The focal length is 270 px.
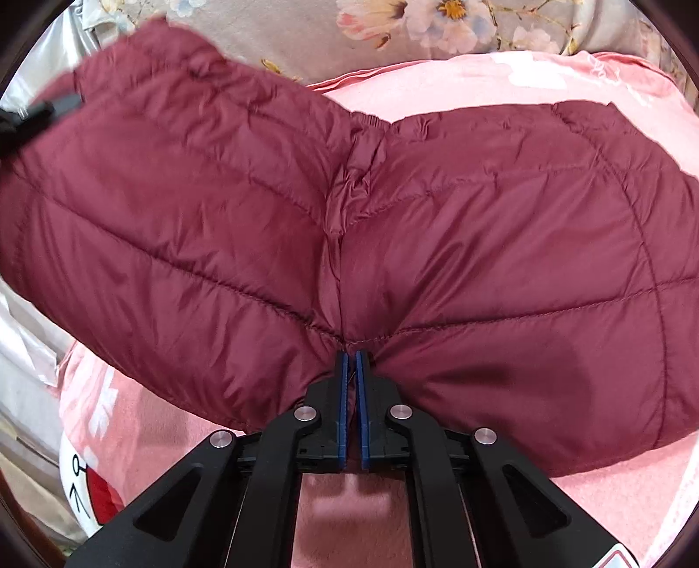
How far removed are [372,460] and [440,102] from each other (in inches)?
17.02

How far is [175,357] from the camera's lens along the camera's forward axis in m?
0.090

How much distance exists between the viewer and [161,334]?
8.9 centimetres

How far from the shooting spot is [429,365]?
102 millimetres

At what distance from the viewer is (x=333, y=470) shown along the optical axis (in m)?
0.065

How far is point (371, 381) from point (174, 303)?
0.275 feet

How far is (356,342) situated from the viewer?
127mm

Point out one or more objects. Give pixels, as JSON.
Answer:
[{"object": "jacket", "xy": [481, 245]}]

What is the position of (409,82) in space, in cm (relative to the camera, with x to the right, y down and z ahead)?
(11.0, -40.1, 39.0)

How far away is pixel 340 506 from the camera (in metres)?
0.091

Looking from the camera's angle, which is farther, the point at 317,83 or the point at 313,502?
the point at 317,83

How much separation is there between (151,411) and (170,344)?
16.4cm

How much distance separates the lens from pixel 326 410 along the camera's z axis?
0.083 metres

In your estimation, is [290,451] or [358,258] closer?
[290,451]

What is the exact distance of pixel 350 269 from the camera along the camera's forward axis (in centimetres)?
13.5

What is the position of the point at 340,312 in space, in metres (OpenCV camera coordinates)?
(-0.005, 0.009, 0.134)

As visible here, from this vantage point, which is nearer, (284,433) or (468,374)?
(284,433)

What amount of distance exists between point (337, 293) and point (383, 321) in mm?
28
